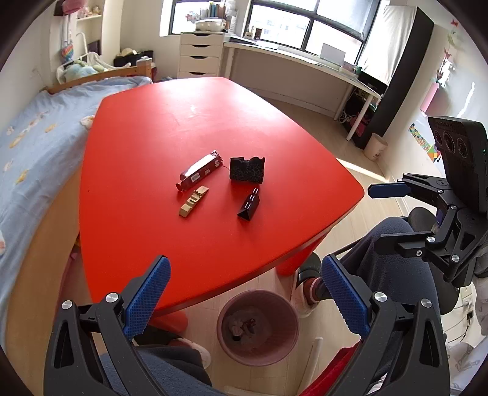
The crumpled black wrapper wider than 3 inches?
(A) Yes
(B) No
-> (B)
With respect to the flattened gold carton at pixel column 193, row 202, what is the relative position of the crumpled black wrapper at pixel column 247, row 170 along the camera's left/right, up/down and forward/back axes?
(A) 3 inches to the left; 2 inches down; 1 inch forward
(B) 3 inches to the left; 2 inches up; 1 inch forward
(C) 3 inches to the right; 2 inches down; 1 inch forward
(D) 3 inches to the right; 2 inches up; 1 inch forward
-> (D)
